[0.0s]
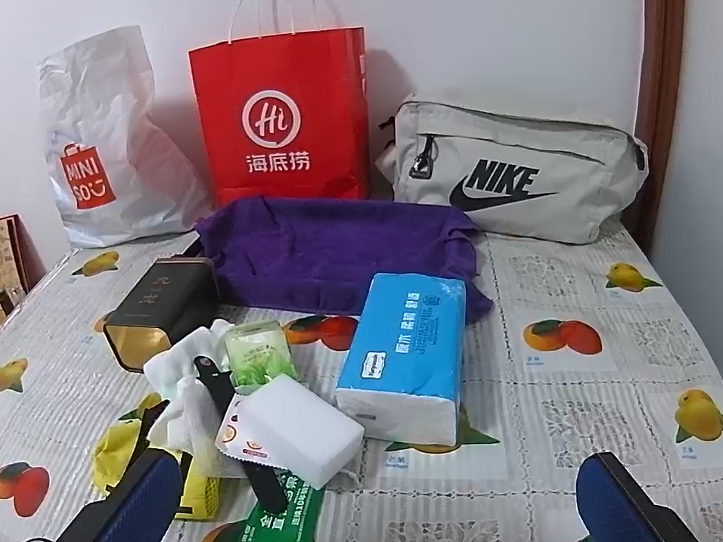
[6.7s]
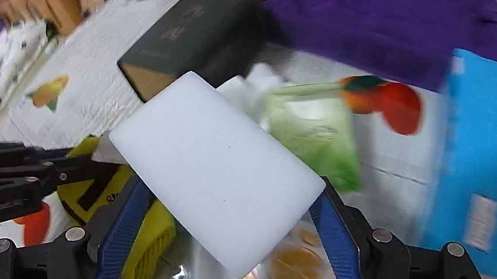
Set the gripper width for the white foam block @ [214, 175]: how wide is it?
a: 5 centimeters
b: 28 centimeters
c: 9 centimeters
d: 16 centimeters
a: 5 centimeters
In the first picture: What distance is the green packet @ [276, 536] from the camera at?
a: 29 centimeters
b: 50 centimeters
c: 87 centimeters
a: 29 centimeters
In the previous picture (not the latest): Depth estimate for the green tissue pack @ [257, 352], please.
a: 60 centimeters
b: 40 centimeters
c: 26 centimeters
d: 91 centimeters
b: 40 centimeters
